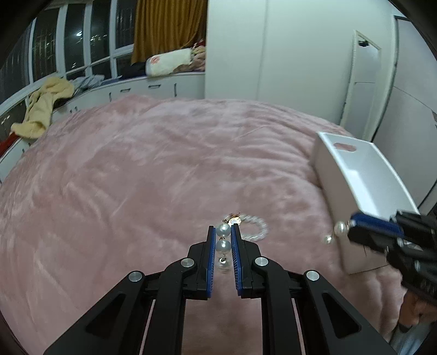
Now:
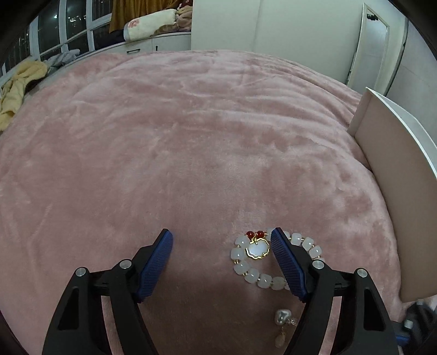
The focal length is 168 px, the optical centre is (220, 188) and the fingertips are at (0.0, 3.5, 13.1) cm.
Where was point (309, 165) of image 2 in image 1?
[266, 186]
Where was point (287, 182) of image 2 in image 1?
[251, 194]
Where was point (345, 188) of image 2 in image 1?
[288, 197]
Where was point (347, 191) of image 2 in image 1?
[289, 199]
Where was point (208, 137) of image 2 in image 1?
[215, 172]
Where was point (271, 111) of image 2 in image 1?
[253, 155]
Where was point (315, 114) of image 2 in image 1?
[283, 155]
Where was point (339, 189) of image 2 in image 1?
[283, 198]
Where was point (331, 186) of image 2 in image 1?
[277, 196]
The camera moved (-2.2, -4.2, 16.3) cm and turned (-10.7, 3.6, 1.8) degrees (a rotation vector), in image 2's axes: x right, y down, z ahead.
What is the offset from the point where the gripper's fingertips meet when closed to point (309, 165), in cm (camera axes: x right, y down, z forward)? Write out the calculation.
Match in image 1: (266, 186)
Lens distortion: too large to triangulate
Depth ≈ 15.4 cm
Right of the camera ≈ 9.2 cm
Down from the camera ≈ -2.3 cm
From the fingertips = (right, down, depth) - fingertips = (9.2, -2.3, 15.4) - (0.0, 3.5, 13.1) = (9.2, -5.8, 2.3) cm
Would the fingertips close on that exact spot? no
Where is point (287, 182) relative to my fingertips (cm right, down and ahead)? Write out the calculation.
Match in image 1: (251, 194)
Lens distortion: small
Corrected for the turn = (251, 194) rotated by (10.7, -3.6, -1.8) degrees = (240, 162)
Parallax in x = 240 - 287 = -47 px
Pixels from centre = 240 - 220 = 20 px
Depth = (focal length * move right - pixels from centre * move ahead) / parallax = (168 * (-2.2) - 20 * 16.3) / (-47) = (-369.6 - 326) / (-47) = -695.6 / (-47) = 14.8 cm
Right of the camera ≈ 6.3 cm
Down from the camera ≈ -0.6 cm
From the fingertips = (right, down, depth) - fingertips = (6.3, -0.6, 14.8) - (0.0, 3.5, 13.1) = (6.3, -4.1, 1.7) cm
Would the fingertips close on that exact spot? no
